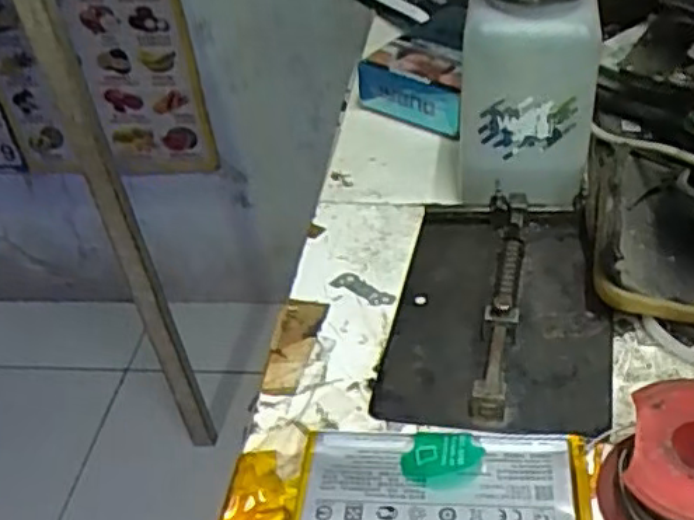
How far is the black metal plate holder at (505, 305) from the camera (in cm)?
30.0
